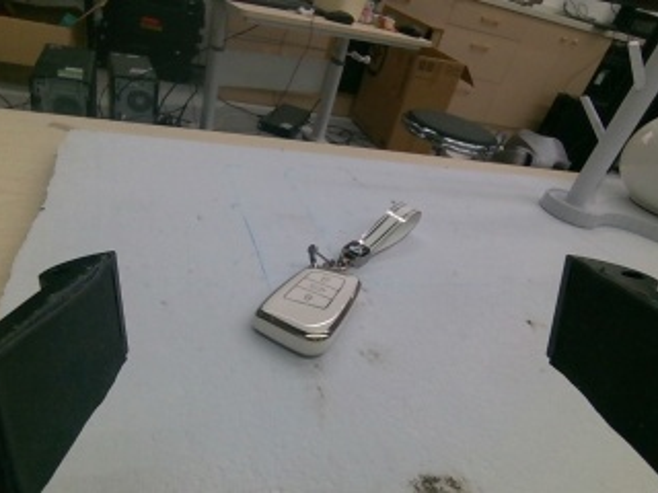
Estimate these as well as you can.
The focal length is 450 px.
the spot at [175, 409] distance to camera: 0.181 metres
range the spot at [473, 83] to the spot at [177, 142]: 2.800 metres
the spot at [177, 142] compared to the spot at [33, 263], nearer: the spot at [33, 263]
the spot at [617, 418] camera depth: 0.080 metres
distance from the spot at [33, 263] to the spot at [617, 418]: 0.253 metres
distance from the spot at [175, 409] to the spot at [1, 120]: 0.370 metres
